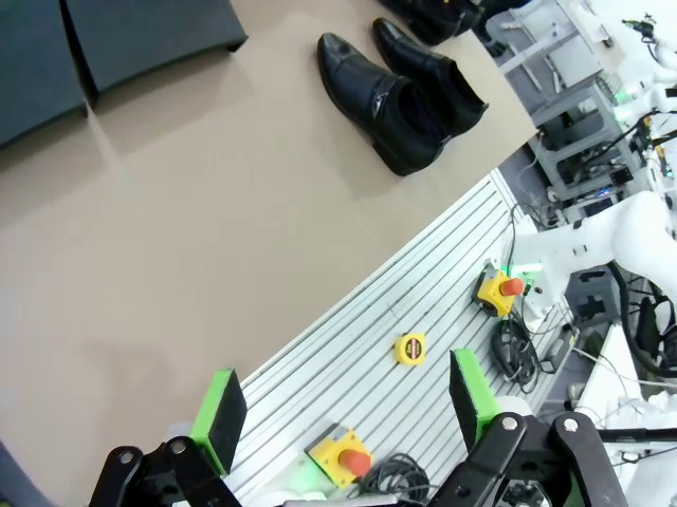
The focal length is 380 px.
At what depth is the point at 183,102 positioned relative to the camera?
1.476ft

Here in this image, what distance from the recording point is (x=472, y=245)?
845mm

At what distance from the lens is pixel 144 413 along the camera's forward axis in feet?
1.177

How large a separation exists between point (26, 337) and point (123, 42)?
35.4 cm

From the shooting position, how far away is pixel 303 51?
561mm

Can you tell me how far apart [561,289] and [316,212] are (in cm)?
66.8

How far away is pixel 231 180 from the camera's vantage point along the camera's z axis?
0.464 m

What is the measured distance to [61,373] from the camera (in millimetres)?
323

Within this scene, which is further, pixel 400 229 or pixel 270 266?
pixel 400 229

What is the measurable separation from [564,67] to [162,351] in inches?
158.94

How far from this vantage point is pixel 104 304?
0.363 metres

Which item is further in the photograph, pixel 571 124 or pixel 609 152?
pixel 571 124

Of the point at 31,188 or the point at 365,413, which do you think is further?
the point at 365,413

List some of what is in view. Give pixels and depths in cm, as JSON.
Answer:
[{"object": "stand", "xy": [128, 43], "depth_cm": 35.6}]

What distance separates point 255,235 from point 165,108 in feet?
0.684

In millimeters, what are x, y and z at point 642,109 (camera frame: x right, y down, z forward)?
(2056, -1028, 1901)

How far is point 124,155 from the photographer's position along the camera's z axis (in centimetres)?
40.2

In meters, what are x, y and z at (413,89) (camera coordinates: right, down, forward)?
(0.107, -0.256, 0.533)
